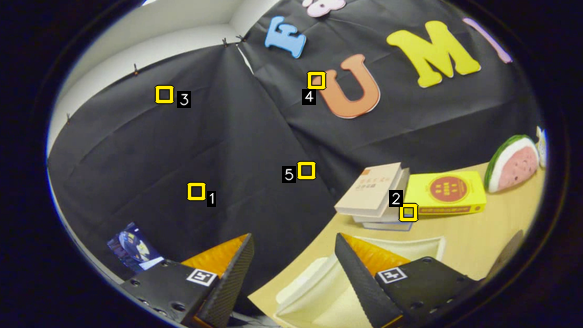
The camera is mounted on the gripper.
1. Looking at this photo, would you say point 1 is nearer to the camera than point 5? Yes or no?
yes
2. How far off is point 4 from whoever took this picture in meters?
0.795 m
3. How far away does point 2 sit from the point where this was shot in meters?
0.385 m
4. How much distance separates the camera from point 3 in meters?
0.707 m
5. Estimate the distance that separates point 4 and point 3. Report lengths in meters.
0.906 m
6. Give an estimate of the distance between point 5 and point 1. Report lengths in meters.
0.646 m
